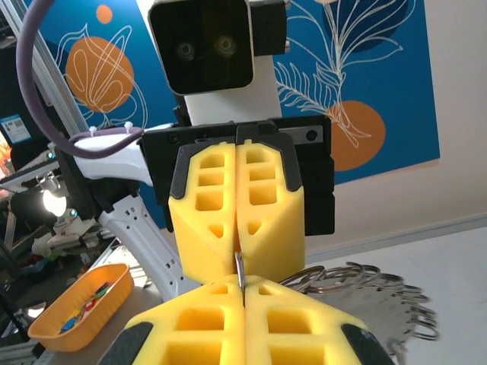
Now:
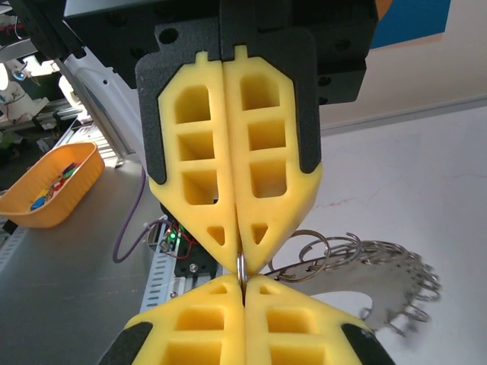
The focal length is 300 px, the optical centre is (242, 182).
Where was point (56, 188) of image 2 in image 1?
[88, 309]
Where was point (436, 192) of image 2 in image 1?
[462, 320]
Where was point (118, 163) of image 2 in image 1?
[147, 282]
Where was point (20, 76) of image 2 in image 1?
hidden
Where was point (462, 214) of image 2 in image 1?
out of view
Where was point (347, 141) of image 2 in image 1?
[364, 261]
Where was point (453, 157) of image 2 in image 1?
[476, 279]
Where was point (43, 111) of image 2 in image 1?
[89, 231]
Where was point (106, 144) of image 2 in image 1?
[138, 264]
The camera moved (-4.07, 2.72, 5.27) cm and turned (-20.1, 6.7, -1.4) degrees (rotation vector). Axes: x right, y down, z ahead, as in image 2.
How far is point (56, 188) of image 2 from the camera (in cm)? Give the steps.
Match in image 1: (88, 309)
Lens distortion: small
Corrected for the turn = (88, 309) rotated by (20.1, -6.7, 1.4) degrees = (54, 197)
Disparity in y = 197 - 188 = 9 px, too small to triangulate
Estimated depth ≈ 73.7 cm
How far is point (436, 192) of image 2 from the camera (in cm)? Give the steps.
Match in image 1: (462, 320)
Lens distortion: small
Corrected for the turn = (462, 320) rotated by (20.1, -6.7, 1.4) degrees = (394, 205)
Disparity in x = 394 - 436 = -42 px
Pixels from centre = 394 - 242 = 152 px
Depth = (focal length × move right - pixels from centre × move ahead) / disparity = (300 × (-4.07) - 152 × 5.27) / (-42) = (-1221 - 801.04) / (-42) = -2022.04 / (-42) = 48.1 cm
